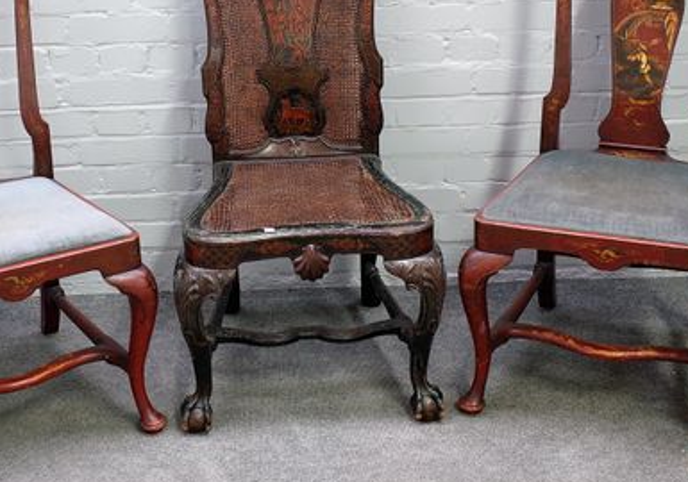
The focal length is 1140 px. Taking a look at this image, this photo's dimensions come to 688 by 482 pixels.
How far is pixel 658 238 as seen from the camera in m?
2.26

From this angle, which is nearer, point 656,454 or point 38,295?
point 656,454

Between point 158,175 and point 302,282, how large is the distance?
0.49 meters

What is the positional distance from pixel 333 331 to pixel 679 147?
1.12 metres

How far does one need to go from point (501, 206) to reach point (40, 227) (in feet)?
3.11

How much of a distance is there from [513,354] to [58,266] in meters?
1.13

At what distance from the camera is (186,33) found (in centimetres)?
282

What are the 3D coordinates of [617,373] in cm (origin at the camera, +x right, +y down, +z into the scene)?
(63, 31, 268)

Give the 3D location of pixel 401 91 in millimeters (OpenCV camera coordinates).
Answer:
(146, -382, 2922)

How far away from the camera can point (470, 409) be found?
8.27 feet

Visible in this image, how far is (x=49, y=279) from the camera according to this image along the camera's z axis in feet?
7.38

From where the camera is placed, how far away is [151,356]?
2.79m

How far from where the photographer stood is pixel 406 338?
2481mm

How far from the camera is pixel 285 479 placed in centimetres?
231

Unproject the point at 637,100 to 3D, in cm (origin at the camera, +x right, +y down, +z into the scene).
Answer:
(67, -32, 264)

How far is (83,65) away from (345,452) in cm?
119

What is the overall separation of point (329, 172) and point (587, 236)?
62 centimetres

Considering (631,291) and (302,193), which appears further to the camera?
(631,291)

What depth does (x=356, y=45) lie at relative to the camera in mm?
2661

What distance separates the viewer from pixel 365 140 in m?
2.72
